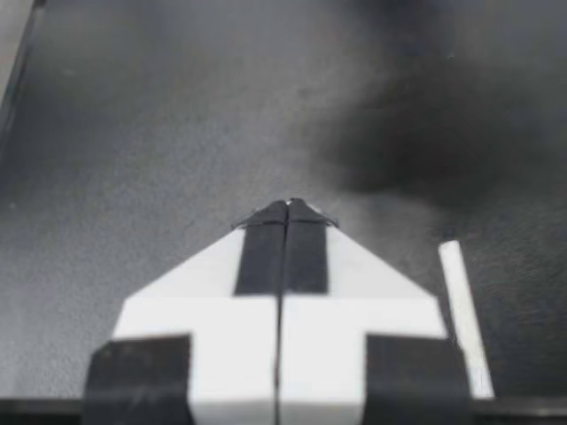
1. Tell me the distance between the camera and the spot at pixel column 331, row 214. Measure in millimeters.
333 millimeters.
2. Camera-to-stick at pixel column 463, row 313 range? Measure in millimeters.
283 millimeters.
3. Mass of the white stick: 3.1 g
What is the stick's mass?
The white stick's mass is 3.1 g.
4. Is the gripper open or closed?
The gripper is closed.
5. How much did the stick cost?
Can't tell from the photo.
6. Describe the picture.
A black and white gripper points over a dark, speckled surface, with a thin white stick lying to its right.
